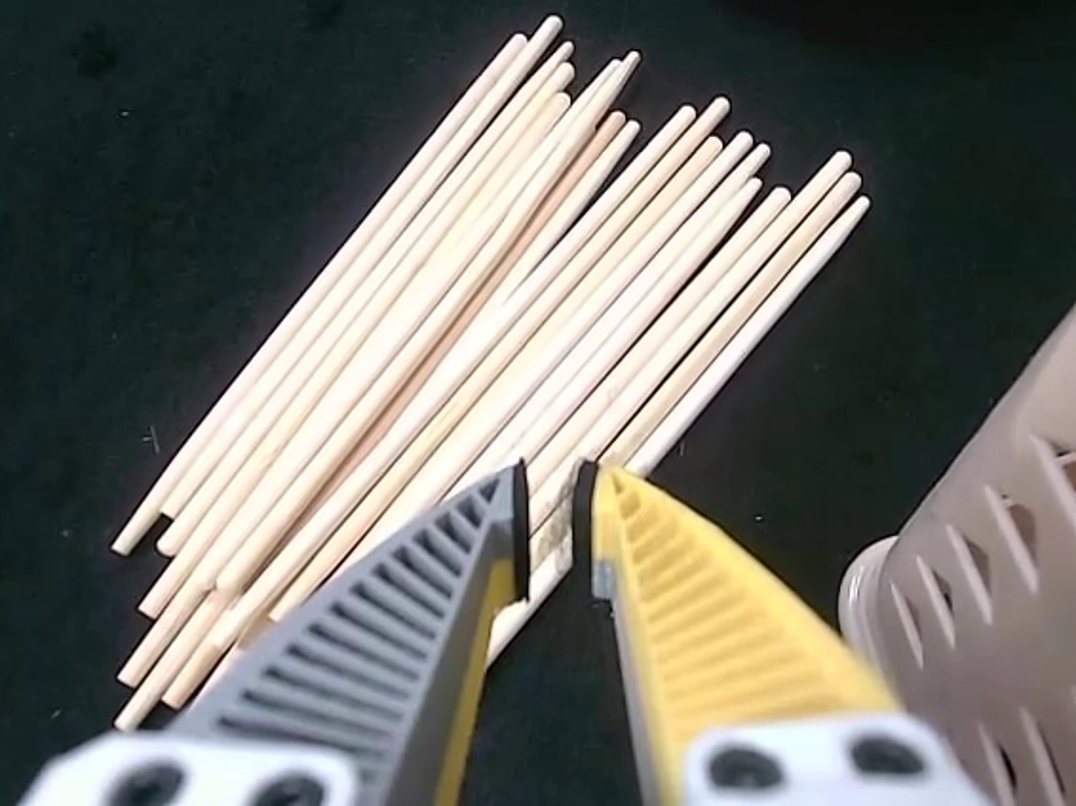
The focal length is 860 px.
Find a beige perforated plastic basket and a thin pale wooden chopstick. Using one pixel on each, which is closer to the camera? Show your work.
Beige perforated plastic basket: at (1025, 614), depth ≈ 12.0 cm
Thin pale wooden chopstick: at (151, 510), depth ≈ 20.6 cm
Compare the depths: 12.0 < 20.6
Answer: beige perforated plastic basket
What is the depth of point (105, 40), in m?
0.300
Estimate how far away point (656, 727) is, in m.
0.090
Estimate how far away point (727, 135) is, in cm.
26.8
